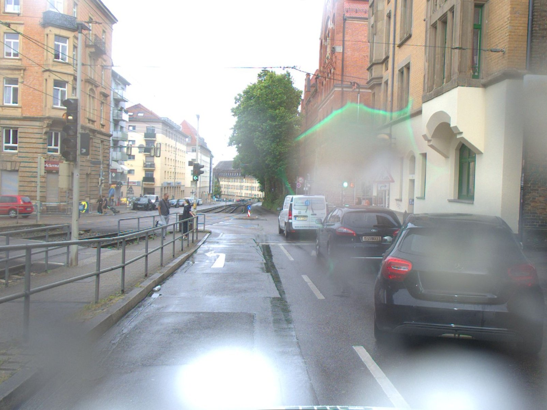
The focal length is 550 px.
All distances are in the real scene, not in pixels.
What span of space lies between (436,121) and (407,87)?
7.59m

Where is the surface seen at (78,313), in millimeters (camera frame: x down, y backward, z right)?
(1339, -7278, -2524)

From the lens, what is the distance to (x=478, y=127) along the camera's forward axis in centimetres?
1604

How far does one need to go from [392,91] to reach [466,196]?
10.5 metres

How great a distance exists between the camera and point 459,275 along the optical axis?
5.39 meters

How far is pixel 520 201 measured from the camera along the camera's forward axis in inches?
582

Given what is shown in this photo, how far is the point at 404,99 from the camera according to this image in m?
25.5

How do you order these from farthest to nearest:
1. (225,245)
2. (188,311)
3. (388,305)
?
1. (225,245)
2. (188,311)
3. (388,305)

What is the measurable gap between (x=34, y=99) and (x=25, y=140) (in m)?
3.31

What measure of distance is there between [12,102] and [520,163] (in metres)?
43.0

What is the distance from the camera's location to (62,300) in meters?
8.59

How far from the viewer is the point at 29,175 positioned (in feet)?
153

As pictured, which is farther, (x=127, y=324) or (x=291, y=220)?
(x=291, y=220)

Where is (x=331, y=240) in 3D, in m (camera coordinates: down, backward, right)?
(0.75, -12.32, 1.30)

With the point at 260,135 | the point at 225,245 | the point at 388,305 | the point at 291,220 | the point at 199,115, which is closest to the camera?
the point at 388,305

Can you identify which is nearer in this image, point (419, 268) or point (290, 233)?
point (419, 268)

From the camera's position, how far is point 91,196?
55158 mm

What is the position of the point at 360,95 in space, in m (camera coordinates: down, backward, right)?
(-10.03, -52.86, 8.39)

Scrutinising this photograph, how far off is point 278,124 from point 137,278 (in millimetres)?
66275

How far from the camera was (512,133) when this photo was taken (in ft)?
48.3

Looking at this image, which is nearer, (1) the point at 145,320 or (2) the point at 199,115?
(1) the point at 145,320

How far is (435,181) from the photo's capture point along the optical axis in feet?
67.5

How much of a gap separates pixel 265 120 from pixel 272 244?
59.6 metres
